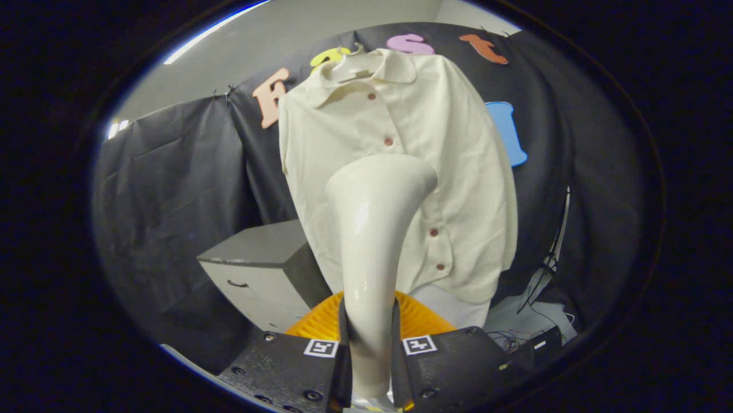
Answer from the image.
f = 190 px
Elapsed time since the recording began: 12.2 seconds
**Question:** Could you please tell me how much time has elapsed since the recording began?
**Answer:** 12.2 seconds

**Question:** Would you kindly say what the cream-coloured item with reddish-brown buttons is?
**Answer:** A long-sleeved shirt

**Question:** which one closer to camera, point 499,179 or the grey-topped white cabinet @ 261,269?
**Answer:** point 499,179

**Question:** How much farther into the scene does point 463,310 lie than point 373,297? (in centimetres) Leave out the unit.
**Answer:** 22.1

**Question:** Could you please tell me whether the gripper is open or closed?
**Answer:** The gripper is closed around a glossy white object.

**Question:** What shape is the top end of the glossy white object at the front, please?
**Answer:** Flared, like a trumpet's end

